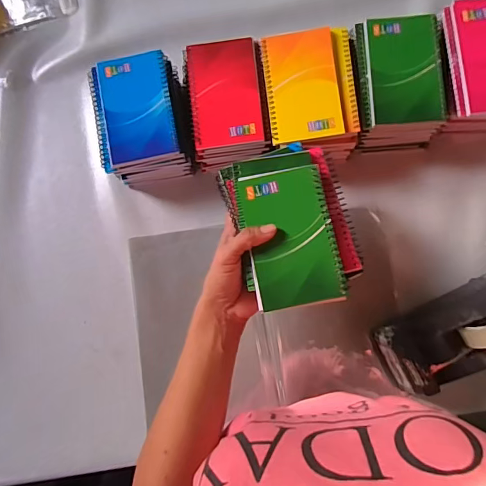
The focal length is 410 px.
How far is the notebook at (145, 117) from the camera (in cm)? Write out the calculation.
Edges: (129, 56), (149, 160)
Physical size ≈ 12.8 cm
Apparent size = sqrt((149 - 129)^2 + (160 - 56)^2) = 106 px
Depth = focal length * physical size / apparent size = 410 * 12.8 / 106 = 49.5 cm
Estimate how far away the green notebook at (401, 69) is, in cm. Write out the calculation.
Edges: (401, 16), (409, 122)
Physical size ≈ 12.3 cm
Apparent size = sqrt((409 - 401)^2 + (122 - 16)^2) = 106 px
Depth = focal length * physical size / apparent size = 410 * 12.3 / 106 = 47.6 cm
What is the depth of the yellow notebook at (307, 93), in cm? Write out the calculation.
Edges: (293, 32), (309, 139)
Physical size ≈ 12.6 cm
Apparent size = sqrt((309 - 293)^2 + (139 - 32)^2) = 108 px
Depth = focal length * physical size / apparent size = 410 * 12.6 / 108 = 47.8 cm
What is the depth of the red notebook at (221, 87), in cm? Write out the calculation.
Edges: (218, 41), (232, 146)
Physical size ≈ 12.6 cm
Apparent size = sqrt((232 - 218)^2 + (146 - 41)^2) = 106 px
Depth = focal length * physical size / apparent size = 410 * 12.6 / 106 = 48.7 cm
